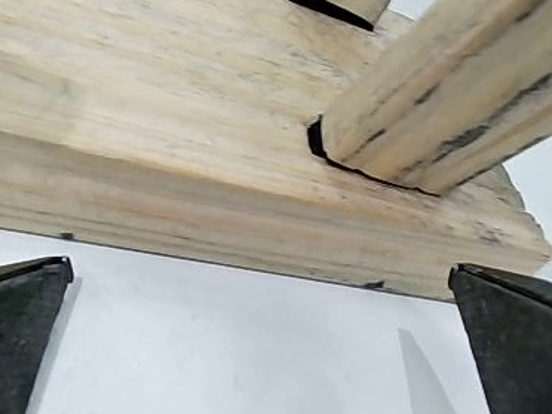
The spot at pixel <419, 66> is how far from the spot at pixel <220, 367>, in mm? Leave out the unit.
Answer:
73
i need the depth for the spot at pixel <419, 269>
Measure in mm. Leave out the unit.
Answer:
122
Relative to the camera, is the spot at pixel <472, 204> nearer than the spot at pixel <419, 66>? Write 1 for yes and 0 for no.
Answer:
0
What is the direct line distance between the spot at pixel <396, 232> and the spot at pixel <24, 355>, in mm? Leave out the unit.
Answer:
84
